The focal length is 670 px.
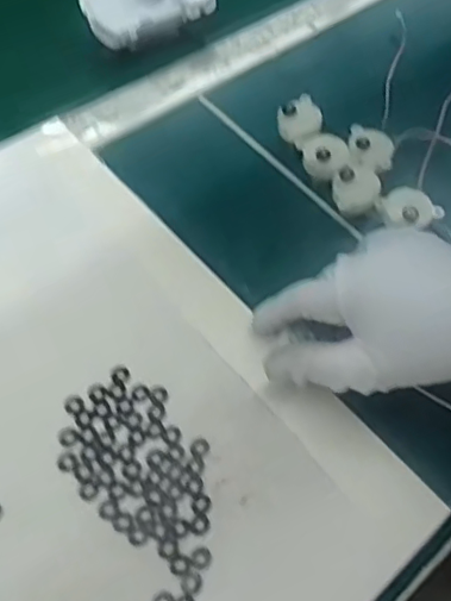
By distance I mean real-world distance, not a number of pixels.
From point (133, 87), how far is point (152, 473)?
310mm

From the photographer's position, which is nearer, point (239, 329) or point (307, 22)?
point (239, 329)

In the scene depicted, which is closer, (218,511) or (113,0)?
(218,511)

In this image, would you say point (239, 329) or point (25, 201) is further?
point (25, 201)

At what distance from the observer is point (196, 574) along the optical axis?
34.5 cm

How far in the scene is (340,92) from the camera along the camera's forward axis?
1.709 ft

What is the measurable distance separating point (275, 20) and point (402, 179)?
20.8cm

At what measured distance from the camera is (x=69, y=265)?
1.451 feet

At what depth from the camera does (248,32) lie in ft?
1.83

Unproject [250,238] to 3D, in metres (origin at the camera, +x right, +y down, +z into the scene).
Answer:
(0.018, -0.044, 0.455)

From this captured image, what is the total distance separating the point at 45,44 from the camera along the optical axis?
89.5cm

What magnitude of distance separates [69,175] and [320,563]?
30.2 cm

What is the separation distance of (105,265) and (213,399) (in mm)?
119

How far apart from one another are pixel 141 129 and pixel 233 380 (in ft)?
0.71

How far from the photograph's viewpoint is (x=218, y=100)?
1.709 ft

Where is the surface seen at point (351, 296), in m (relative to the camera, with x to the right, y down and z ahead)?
(0.068, -0.003, 0.350)

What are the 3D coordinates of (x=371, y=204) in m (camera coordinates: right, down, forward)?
(0.099, -0.066, 0.439)

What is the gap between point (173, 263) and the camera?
44.3cm

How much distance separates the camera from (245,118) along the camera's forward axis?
51.0 centimetres

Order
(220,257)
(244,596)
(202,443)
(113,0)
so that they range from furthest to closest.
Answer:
1. (113,0)
2. (220,257)
3. (202,443)
4. (244,596)

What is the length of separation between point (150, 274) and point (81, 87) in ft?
1.86

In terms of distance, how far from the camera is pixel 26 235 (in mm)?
450

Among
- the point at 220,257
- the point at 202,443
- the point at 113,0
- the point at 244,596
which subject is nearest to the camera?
the point at 244,596
